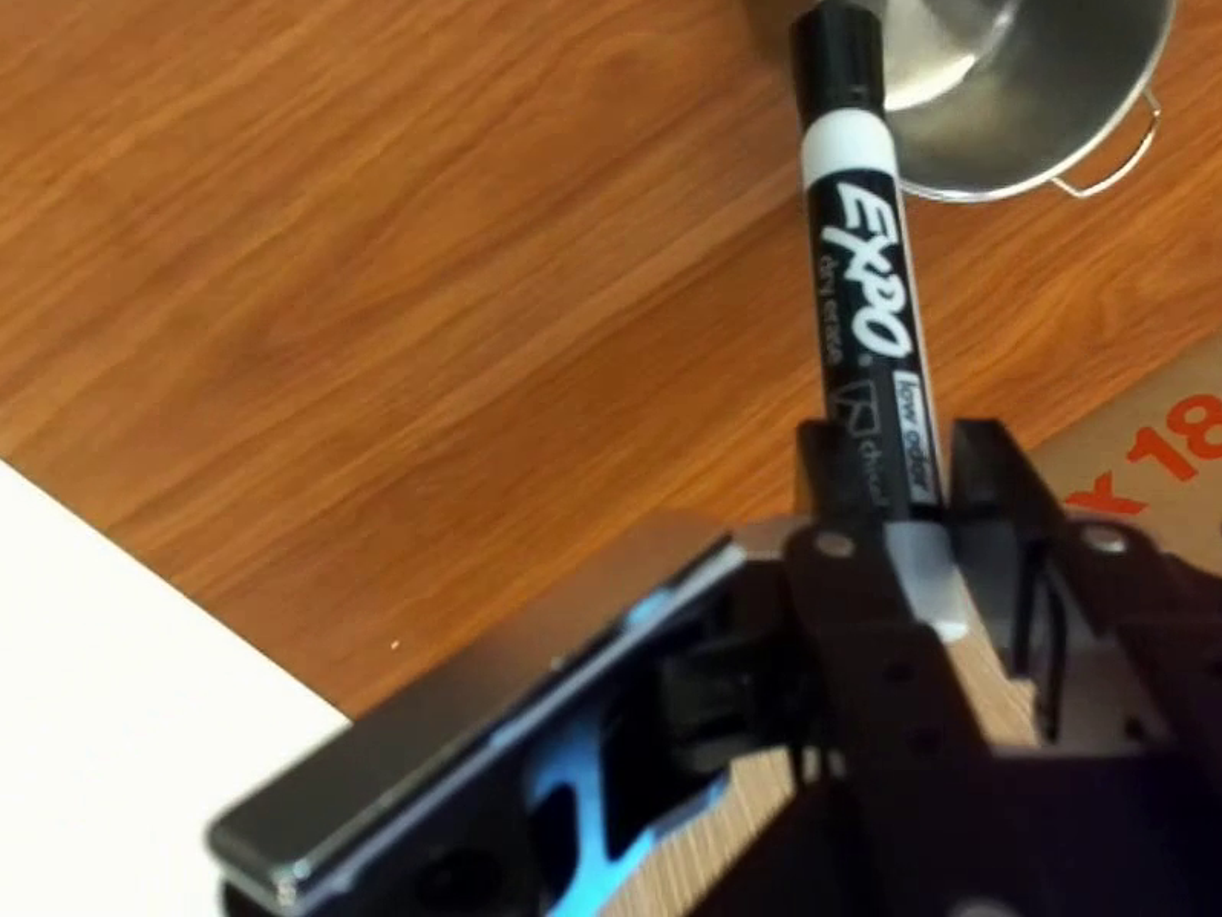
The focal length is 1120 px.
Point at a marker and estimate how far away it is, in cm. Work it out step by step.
Location: (869, 355)
Opposite edges: (818, 331), (918, 316)
Apparent span = √((918 - 818)² + (331 - 316)²) = 101 px
Real span ≈ 1.7 cm
Distance from the camera = focal length × real span / apparent span = 1120 × 1.7 / 101 = 18.9 cm
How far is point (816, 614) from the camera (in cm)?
11.1
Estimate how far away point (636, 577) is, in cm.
11.8
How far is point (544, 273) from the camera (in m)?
0.345
